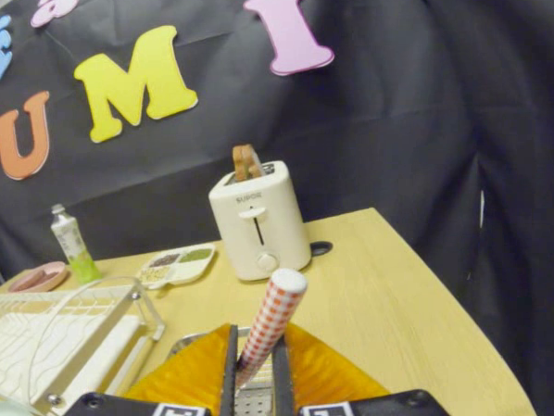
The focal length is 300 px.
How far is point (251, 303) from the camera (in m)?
0.39
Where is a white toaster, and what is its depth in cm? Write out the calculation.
Position in the image: (256, 208)
Endpoints: (220, 234), (298, 211)
Size in pixels = sqrt((298 - 220)**2 + (234 - 211)**2) = 81 px
Actual size ~ 11.8 cm
Distance from the camera = focal length * actual size / size in pixels = 300 * 11.8 / 81 = 43.7 cm
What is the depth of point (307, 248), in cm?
43.9
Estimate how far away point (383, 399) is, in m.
0.06
